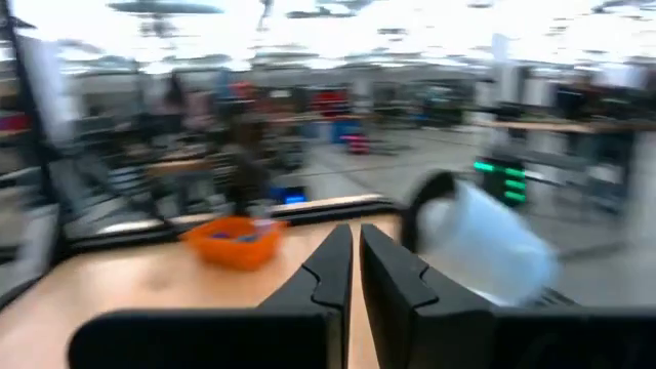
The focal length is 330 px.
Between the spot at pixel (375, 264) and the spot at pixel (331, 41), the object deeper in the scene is the spot at pixel (331, 41).
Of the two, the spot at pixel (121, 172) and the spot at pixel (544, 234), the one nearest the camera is the spot at pixel (121, 172).
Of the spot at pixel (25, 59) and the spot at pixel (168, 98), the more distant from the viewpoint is the spot at pixel (168, 98).
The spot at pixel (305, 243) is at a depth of 0.7 m.
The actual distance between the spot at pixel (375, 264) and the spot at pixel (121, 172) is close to 2.1 m.
